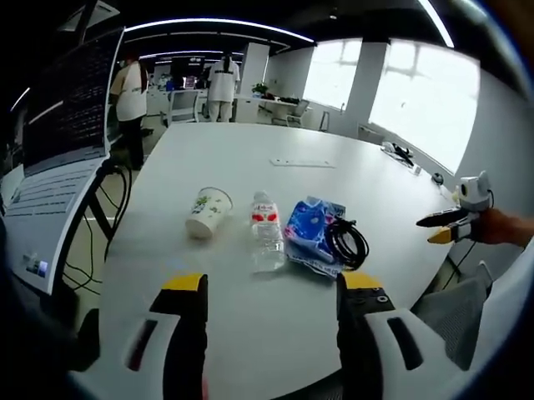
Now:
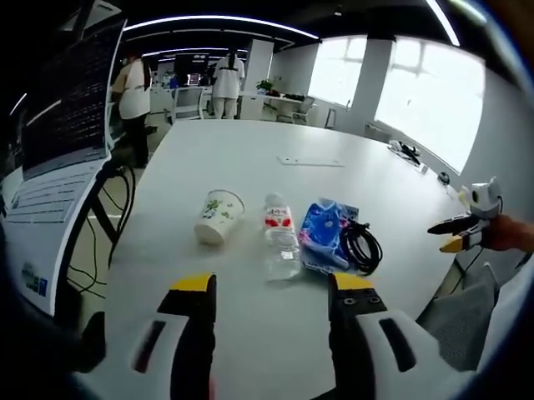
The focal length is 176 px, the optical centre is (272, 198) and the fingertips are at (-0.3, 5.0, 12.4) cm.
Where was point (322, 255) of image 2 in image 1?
[306, 249]
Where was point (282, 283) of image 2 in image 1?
[267, 275]
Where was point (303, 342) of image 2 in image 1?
[288, 332]
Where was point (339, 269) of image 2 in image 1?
[323, 263]
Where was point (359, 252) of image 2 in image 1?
[344, 248]
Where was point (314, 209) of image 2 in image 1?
[301, 207]
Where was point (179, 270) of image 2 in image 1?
[171, 263]
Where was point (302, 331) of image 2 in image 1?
[287, 322]
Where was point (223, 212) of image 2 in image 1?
[211, 207]
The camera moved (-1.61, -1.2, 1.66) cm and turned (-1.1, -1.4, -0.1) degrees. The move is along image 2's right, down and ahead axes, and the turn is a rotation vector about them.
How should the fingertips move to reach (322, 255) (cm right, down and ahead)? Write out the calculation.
Same point in image 1: (306, 249)
Lens distortion: too large to triangulate
Estimated depth ≈ 27.3 cm
Right of the camera ≈ 8.2 cm
Down from the camera ≈ 9.4 cm
Offset = (right, down, depth) - fingertips = (8.2, 9.4, 27.3) - (-0.3, 5.0, 12.4) = (8.5, 4.4, 14.9) cm
If I closed now, would that point be between the fingertips? no
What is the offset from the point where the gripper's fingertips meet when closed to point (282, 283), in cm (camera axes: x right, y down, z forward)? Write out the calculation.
Same point in image 1: (267, 275)
Lens distortion: too large to triangulate
Estimated depth ≈ 25.0 cm
Right of the camera ≈ 1.5 cm
Down from the camera ≈ 13.2 cm
Offset = (right, down, depth) - fingertips = (1.5, 13.2, 25.0) - (-0.3, 5.0, 12.4) = (1.8, 8.2, 12.6) cm
If I closed now, would that point be between the fingertips? no
